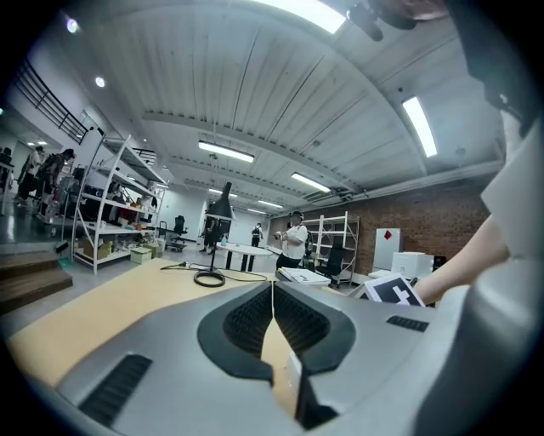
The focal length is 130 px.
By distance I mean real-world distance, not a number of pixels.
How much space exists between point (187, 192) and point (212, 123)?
373.3cm

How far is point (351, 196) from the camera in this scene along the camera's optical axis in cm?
355.5

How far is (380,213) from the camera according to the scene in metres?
2.96

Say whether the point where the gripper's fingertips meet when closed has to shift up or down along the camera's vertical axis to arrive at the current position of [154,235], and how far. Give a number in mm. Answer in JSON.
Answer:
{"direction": "down", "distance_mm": 405}

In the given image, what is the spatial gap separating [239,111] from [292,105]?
0.93m

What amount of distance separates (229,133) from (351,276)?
4.80m

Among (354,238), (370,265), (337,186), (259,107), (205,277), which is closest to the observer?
(205,277)

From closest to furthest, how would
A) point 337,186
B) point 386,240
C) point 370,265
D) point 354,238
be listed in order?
point 386,240 < point 370,265 < point 354,238 < point 337,186

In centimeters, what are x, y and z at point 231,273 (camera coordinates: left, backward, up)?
(24.0, -71.3, -33.4)

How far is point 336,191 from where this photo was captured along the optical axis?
13.027ft

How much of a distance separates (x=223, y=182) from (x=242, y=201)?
1.13 m

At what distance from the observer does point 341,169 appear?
293.6 centimetres

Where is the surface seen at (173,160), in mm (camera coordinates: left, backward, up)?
(3236, -3429, 1898)

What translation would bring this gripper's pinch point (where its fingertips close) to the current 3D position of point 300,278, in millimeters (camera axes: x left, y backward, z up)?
(-141, -512, -264)

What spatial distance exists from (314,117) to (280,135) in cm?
78.6

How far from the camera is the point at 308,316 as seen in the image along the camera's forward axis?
0.07 metres

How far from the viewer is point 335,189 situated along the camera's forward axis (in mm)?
4016

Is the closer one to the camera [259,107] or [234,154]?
[259,107]

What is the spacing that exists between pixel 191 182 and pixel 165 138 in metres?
2.36

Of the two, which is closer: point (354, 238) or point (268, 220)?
point (354, 238)

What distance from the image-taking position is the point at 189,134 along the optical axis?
2.40 meters

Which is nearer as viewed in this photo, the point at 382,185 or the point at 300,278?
the point at 300,278

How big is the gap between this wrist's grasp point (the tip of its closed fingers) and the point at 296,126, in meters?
2.59

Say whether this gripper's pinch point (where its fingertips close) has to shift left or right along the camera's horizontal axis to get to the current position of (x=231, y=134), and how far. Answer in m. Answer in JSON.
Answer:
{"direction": "left", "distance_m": 0.808}

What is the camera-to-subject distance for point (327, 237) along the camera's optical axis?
14.596ft

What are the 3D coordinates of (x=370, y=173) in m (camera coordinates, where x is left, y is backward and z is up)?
(-2.532, -2.738, 1.151)

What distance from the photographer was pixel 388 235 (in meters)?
2.18
